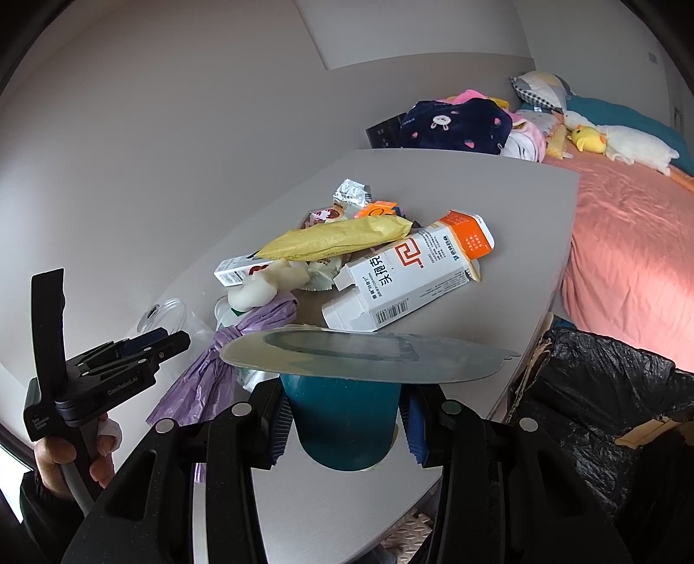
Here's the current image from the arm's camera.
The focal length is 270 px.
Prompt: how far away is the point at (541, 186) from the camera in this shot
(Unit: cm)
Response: That's 25.9 centimeters.

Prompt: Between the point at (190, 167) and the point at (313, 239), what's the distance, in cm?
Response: Just about 34.4 centimeters.

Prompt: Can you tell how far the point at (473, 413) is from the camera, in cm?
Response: About 7.2 centimeters from the camera.

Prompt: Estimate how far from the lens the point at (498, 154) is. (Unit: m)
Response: I'd estimate 0.464 meters.

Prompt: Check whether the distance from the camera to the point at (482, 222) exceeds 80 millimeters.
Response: yep

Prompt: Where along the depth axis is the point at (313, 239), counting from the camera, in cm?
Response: 21.7 centimeters or so.

